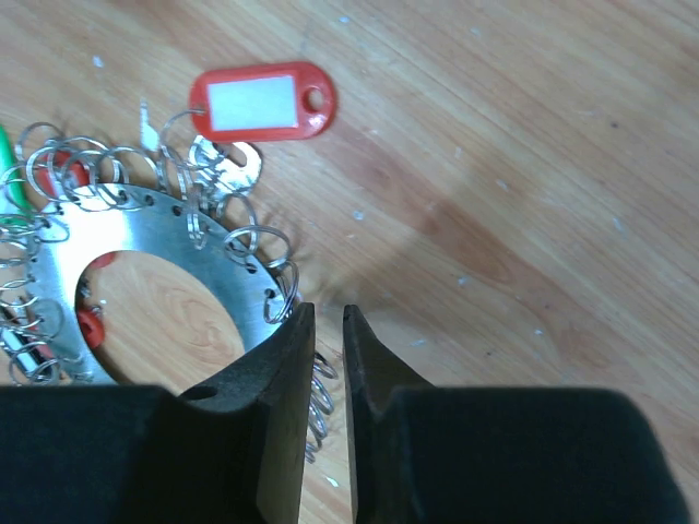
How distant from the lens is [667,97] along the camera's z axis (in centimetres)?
10.2

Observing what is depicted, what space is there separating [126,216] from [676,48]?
0.584ft

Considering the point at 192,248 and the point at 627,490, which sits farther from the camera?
the point at 192,248

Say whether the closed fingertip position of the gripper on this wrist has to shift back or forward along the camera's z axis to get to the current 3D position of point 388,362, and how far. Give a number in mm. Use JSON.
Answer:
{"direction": "back", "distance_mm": 57}

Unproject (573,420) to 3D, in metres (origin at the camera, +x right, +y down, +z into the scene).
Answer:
(0.017, 0.012, 0.032)

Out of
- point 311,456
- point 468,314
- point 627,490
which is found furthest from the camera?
point 311,456

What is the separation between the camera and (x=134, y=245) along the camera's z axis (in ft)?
0.555

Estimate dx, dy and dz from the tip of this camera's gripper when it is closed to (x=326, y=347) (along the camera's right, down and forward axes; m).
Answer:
(-0.001, 0.015, 0.015)

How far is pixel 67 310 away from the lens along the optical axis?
196 mm

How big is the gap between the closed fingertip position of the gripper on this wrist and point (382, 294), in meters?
0.021

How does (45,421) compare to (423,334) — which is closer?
(45,421)

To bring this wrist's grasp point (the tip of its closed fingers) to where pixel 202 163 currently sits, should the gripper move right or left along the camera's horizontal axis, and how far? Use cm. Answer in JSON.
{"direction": "left", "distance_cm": 4.3}

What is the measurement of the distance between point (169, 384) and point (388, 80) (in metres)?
0.168

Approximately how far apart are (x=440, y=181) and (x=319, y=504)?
0.168m

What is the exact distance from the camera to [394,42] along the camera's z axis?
11.5 centimetres

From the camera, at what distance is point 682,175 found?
0.107 meters

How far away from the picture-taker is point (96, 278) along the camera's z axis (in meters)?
0.188

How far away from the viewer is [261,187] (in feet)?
0.476

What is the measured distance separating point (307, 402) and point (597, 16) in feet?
0.404

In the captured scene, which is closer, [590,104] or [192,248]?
[590,104]

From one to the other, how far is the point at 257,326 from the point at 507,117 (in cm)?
11.6

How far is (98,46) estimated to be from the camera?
142 mm

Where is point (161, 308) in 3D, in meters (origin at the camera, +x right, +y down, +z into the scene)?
(-0.080, 0.021, 0.183)

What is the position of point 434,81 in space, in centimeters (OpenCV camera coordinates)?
(2.4, -4.9, 11.6)

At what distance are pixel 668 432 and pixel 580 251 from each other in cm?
7.0

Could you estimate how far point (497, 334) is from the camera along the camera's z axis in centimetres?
14.0

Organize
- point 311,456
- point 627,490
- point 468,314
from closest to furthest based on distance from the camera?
point 627,490
point 468,314
point 311,456
